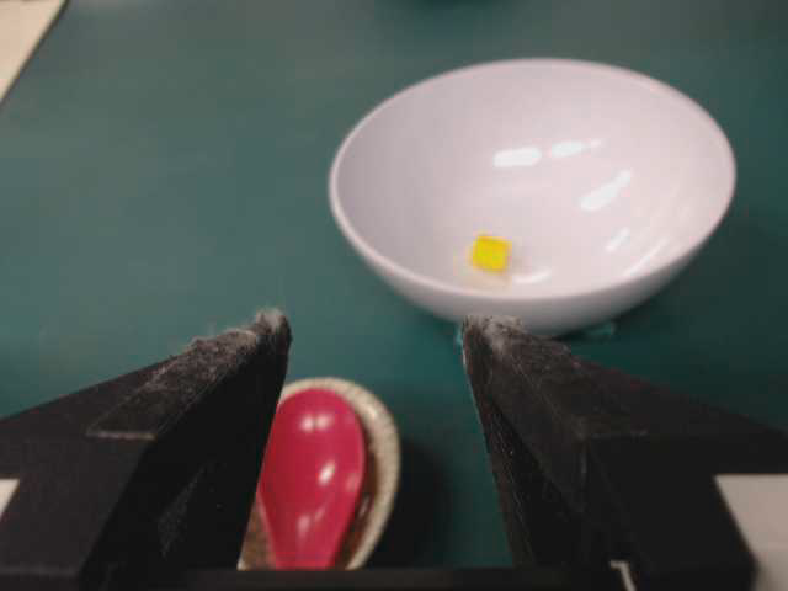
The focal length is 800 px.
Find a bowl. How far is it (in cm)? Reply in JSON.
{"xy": [542, 297], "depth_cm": 26.0}
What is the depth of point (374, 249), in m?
0.317
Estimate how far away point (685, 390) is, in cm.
30.9
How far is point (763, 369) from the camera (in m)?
0.311
